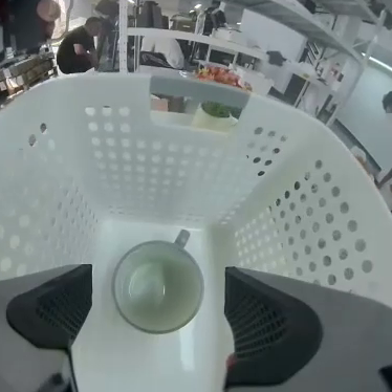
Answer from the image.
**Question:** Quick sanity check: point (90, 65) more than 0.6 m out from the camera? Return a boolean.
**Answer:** True

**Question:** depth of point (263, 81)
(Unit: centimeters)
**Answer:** 114.2 cm.

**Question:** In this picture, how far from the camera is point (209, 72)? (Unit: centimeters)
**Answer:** 32.6 cm.

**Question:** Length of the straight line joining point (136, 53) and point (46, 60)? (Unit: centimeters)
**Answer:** 244.3 cm.

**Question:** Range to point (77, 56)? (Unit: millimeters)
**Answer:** 1279 mm.

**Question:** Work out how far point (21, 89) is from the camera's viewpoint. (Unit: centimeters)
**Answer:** 121.7 cm.

